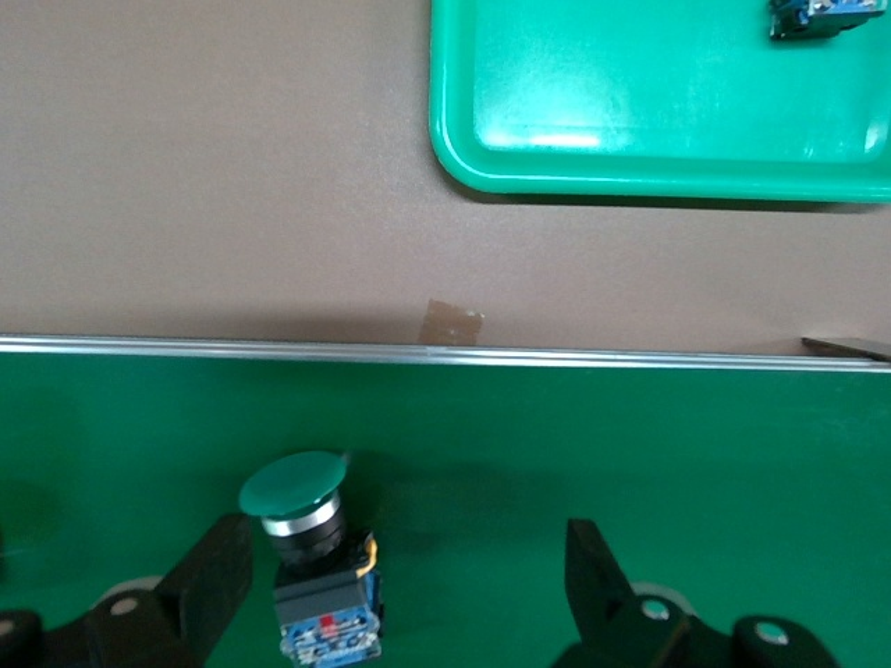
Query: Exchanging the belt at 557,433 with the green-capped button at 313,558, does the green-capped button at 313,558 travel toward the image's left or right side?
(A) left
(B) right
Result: (B)
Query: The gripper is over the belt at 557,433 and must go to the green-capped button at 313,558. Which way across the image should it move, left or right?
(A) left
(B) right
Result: (A)
